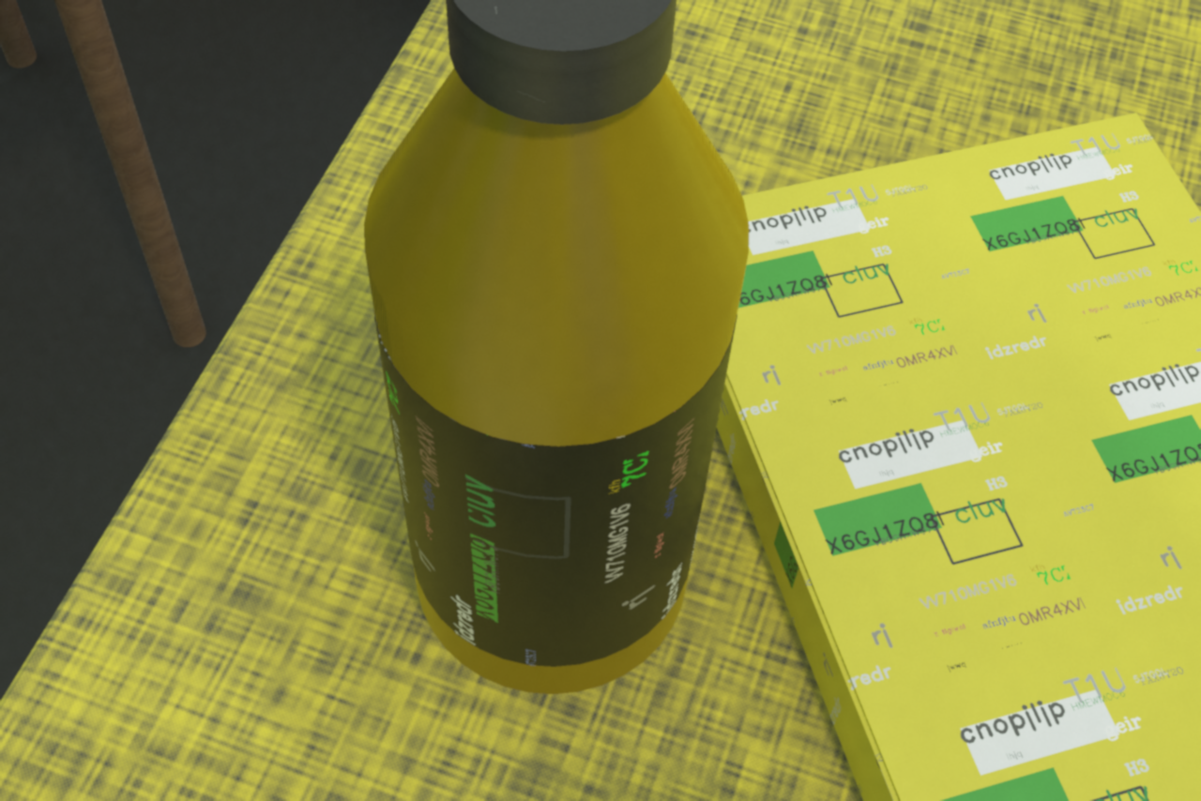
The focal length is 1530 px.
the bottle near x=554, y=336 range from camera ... 218 mm
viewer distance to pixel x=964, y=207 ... 372 mm
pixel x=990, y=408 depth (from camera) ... 341 mm
